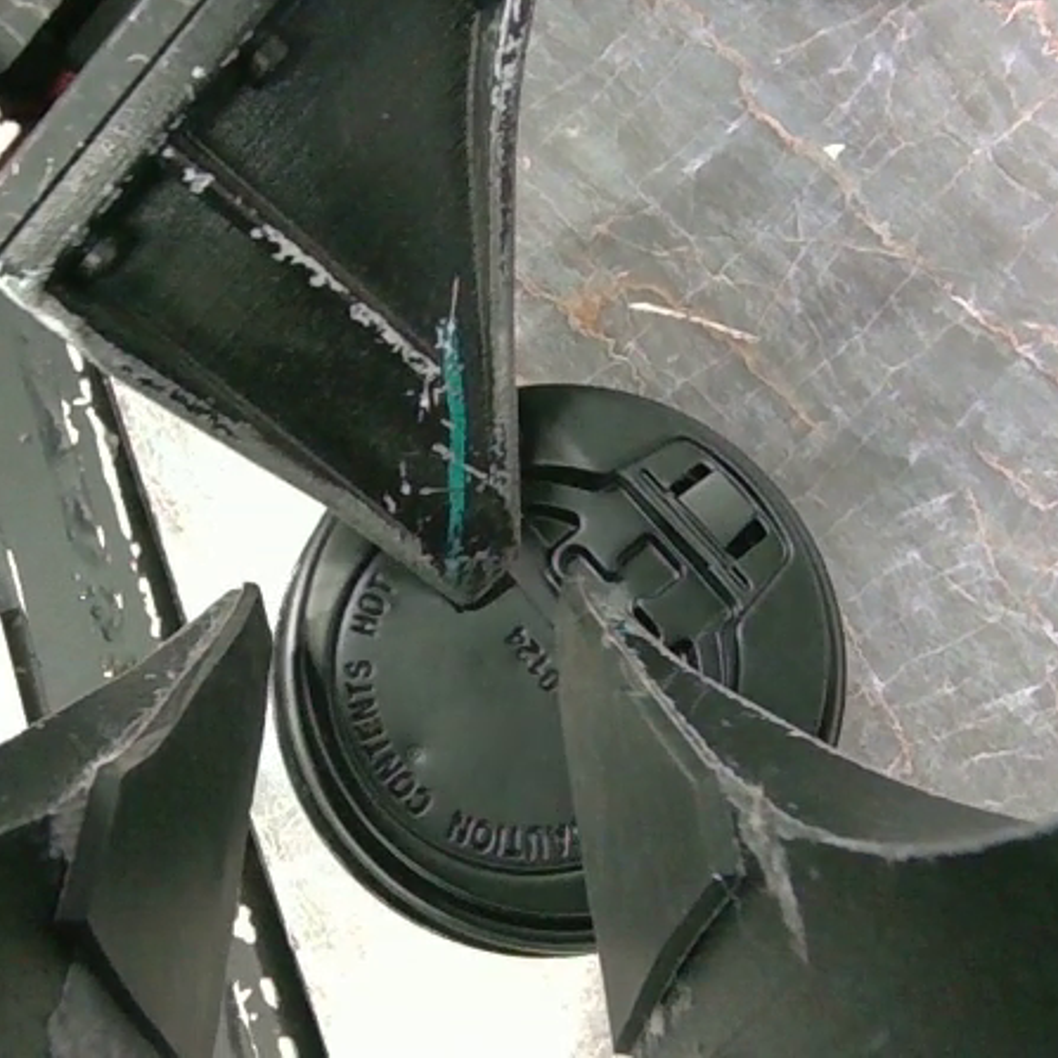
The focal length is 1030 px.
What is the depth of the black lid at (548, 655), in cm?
16.3
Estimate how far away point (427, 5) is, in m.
0.121
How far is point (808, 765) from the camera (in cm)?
8.2
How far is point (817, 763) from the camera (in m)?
0.084
